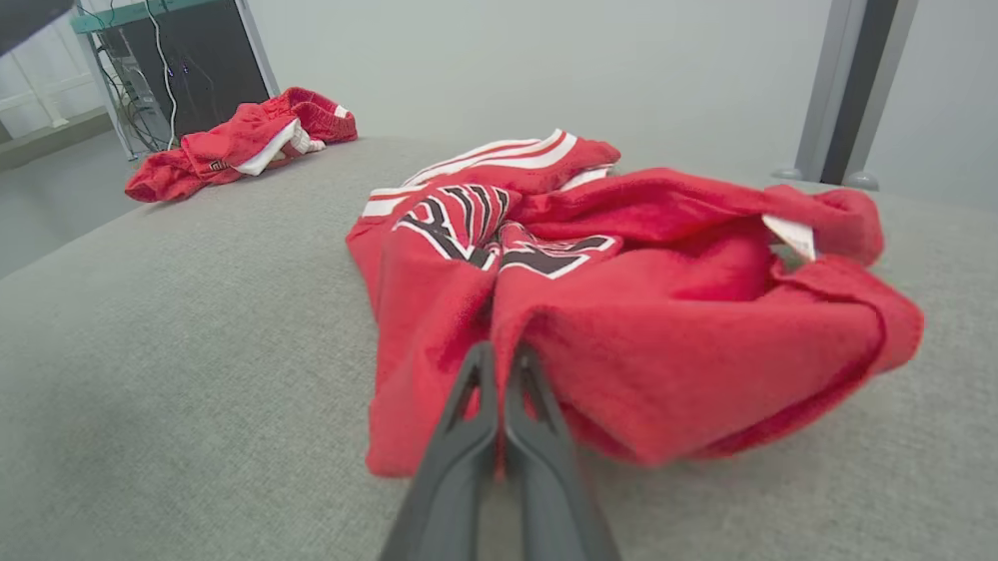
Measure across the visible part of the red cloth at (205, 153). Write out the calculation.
True span ≈ 24.1 cm
Endpoints: (130, 180), (341, 106)
Span in pixels = √((341 − 130)² + (180 − 106)²) = 224 px
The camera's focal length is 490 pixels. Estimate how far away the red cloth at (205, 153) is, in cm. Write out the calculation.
Distance from the camera = focal length × true span / span in pixels = 490 × 24.1 / 224 = 52.7 cm
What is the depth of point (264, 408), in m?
0.226
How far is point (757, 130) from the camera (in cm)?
61.4
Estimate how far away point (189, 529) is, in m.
0.189
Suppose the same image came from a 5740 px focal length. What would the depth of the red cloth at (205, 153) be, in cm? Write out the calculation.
Distance from the camera = focal length × true span / span in pixels = 5740 × 24.1 / 224 = 617.6 cm
